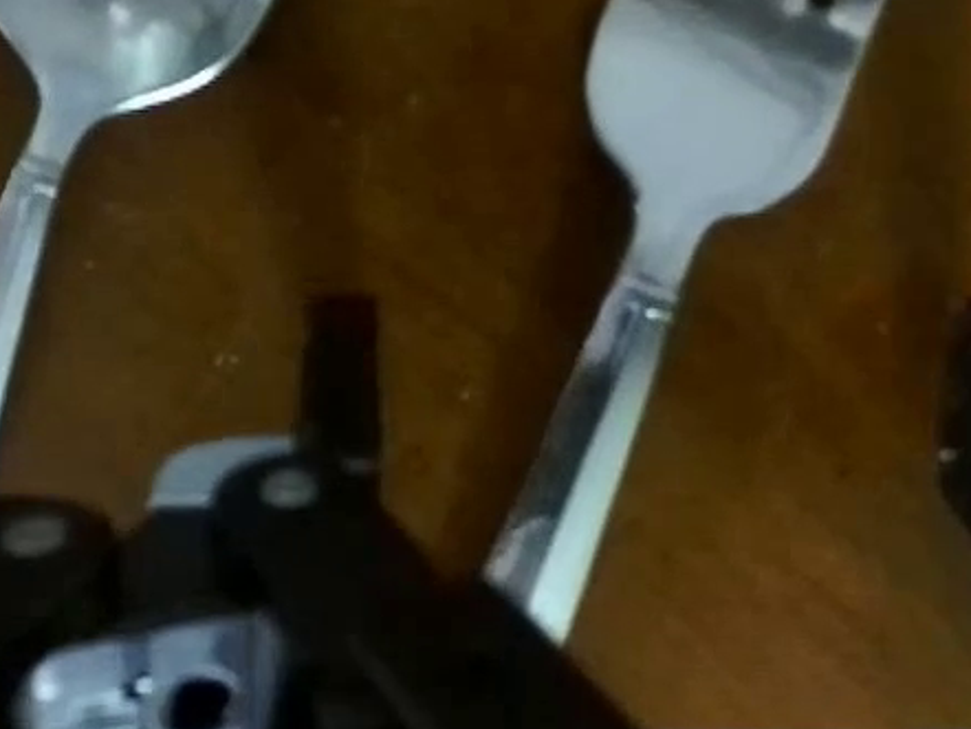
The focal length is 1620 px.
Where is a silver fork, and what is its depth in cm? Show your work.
Location: (714, 82)
Edge pixels: (592, 44), (826, 147)
Size in pixels = sqrt((826 - 592)**2 + (147 - 44)**2) = 256 px
Physical size ~ 2.7 cm
Depth = focal length * physical size / size in pixels = 1620 * 2.7 / 256 = 17.1 cm
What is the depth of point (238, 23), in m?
0.164
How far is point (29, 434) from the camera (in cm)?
17.6
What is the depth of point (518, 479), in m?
0.176
